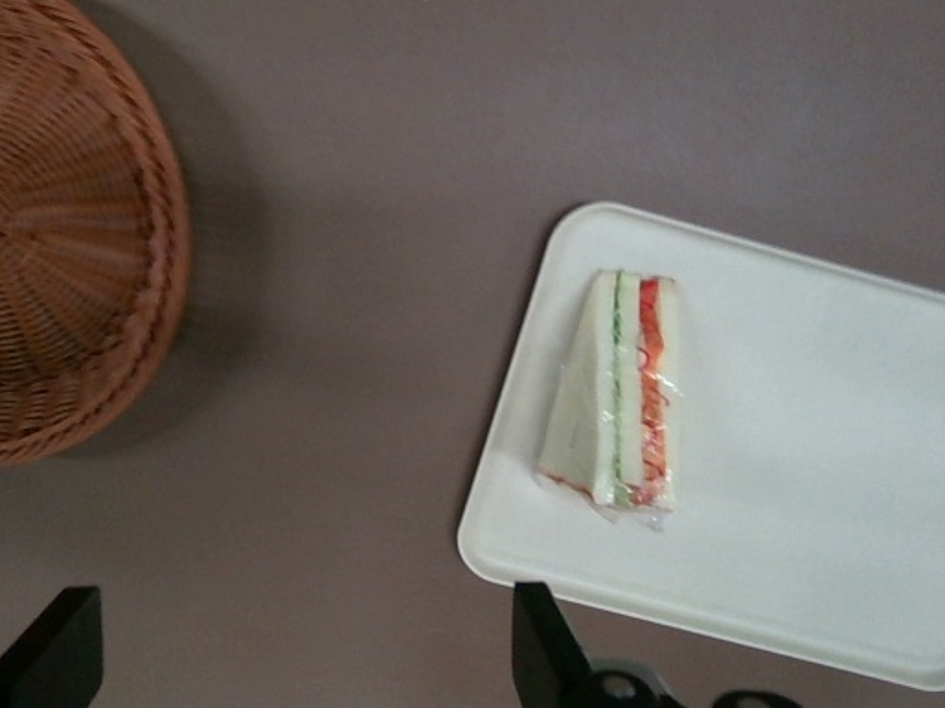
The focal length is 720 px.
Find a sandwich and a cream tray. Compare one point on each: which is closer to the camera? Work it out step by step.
Sandwich: pixel (616, 392), depth ~ 39.6 cm
Cream tray: pixel (850, 469), depth ~ 46.7 cm
Comparison: 39.6 < 46.7
Closer: sandwich
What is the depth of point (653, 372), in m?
0.40
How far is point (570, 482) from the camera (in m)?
0.44
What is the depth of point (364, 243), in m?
0.45
